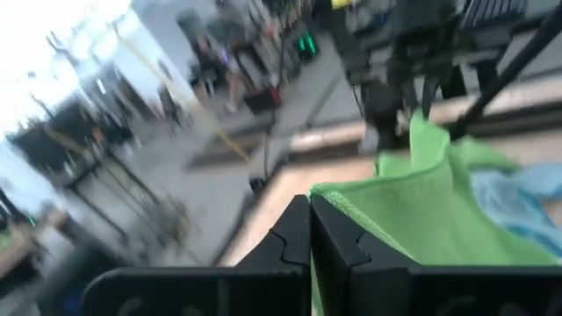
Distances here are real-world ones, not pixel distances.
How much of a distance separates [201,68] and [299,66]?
1617mm

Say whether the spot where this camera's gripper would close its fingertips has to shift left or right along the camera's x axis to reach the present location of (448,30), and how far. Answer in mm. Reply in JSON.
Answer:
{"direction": "right", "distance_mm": 177}

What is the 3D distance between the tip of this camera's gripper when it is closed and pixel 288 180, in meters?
0.76

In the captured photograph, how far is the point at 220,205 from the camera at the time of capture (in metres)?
2.73

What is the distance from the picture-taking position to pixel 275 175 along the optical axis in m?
0.92

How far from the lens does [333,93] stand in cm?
340.9

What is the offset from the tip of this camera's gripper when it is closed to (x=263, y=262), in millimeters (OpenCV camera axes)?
(-14, 2, -50)

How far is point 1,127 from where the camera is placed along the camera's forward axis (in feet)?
9.79

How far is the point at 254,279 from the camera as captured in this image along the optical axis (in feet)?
0.12

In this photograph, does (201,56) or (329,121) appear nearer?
(329,121)

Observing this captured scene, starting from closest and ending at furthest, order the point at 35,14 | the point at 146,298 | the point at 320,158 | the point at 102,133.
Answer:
the point at 146,298 → the point at 320,158 → the point at 102,133 → the point at 35,14

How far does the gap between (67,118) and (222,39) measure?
247.1cm

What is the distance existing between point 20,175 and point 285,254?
3713 millimetres

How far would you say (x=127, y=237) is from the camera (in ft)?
10.07

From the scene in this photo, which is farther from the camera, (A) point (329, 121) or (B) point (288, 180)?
(A) point (329, 121)

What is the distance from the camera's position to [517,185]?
1.442 feet

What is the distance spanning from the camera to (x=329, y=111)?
3089 millimetres

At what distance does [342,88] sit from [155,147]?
342.6 cm

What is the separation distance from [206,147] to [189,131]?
3.255 ft

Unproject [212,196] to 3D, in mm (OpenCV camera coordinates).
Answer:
(-731, 372, 2954)

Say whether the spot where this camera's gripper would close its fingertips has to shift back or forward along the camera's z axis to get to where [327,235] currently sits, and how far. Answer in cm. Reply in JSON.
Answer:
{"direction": "back", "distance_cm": 3.4}

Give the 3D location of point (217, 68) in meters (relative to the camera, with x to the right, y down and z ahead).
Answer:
(-1.071, -1.488, 4.605)

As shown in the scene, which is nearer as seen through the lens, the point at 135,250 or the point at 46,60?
the point at 135,250

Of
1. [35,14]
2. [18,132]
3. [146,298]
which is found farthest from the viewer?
[35,14]

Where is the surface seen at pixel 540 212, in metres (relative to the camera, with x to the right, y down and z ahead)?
(0.373, 0.076, 0.407)

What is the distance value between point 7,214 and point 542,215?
137.93 inches

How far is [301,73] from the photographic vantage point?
461.6cm
